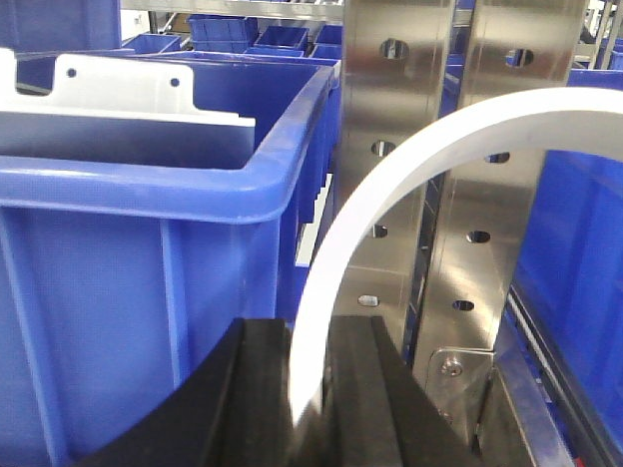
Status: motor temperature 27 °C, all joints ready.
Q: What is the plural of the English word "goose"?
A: Geese
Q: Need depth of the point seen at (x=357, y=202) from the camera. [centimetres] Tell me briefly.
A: Estimated at 11.3 centimetres.
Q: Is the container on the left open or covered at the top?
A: It is open at the top.
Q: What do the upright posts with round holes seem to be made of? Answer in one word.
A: Metal
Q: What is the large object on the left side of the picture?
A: A blue bin
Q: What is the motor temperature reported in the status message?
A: The motor temperature is 27 °C.
